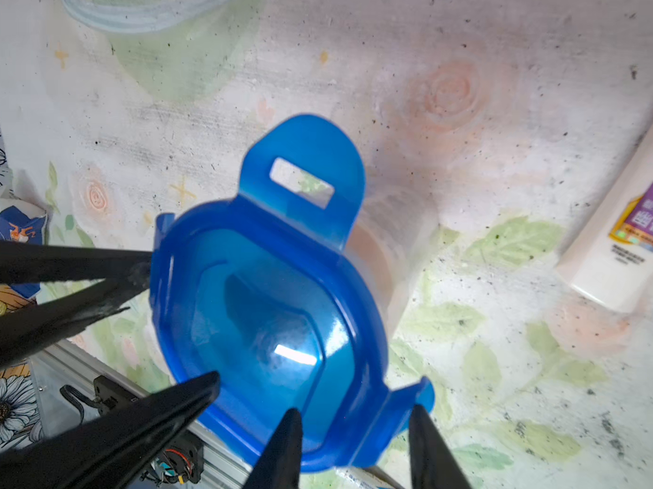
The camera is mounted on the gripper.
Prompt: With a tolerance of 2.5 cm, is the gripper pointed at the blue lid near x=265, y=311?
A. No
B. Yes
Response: A

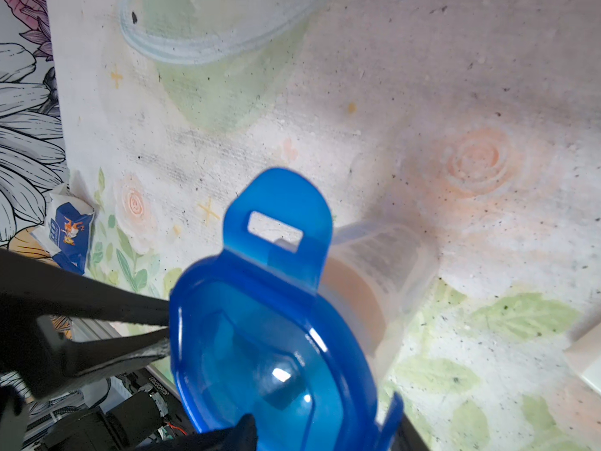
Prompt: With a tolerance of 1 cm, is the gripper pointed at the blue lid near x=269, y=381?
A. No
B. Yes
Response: A

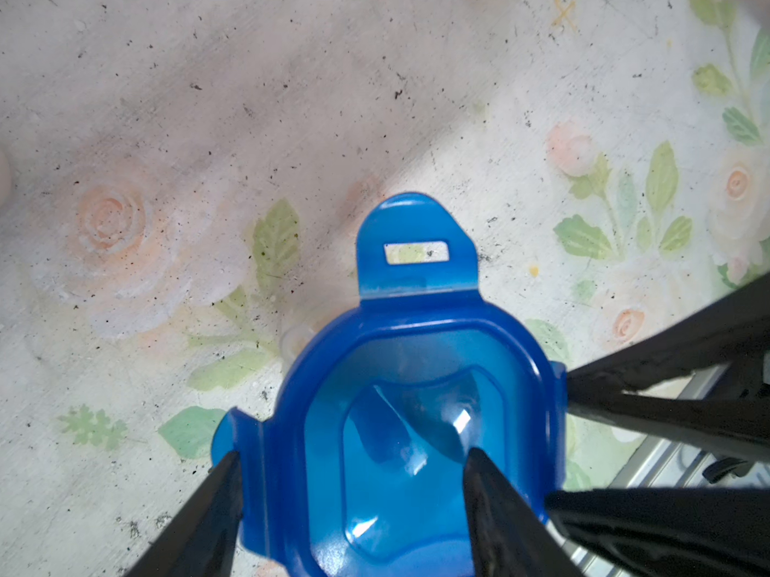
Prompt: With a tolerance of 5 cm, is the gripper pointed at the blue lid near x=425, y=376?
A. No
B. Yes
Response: B

